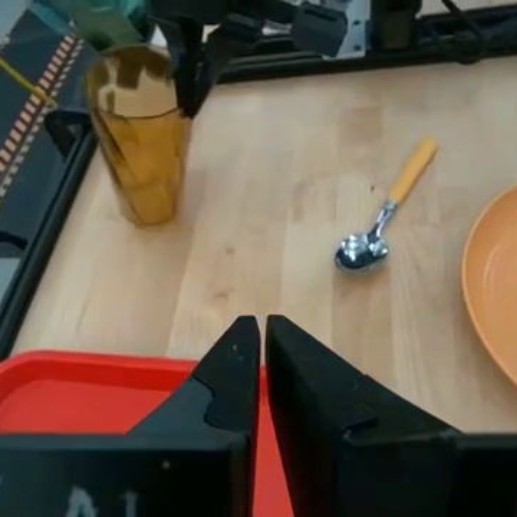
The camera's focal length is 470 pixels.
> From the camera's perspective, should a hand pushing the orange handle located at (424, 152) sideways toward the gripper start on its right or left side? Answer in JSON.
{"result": "right"}
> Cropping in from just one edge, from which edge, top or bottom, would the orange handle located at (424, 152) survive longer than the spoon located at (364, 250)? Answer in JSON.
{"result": "bottom"}
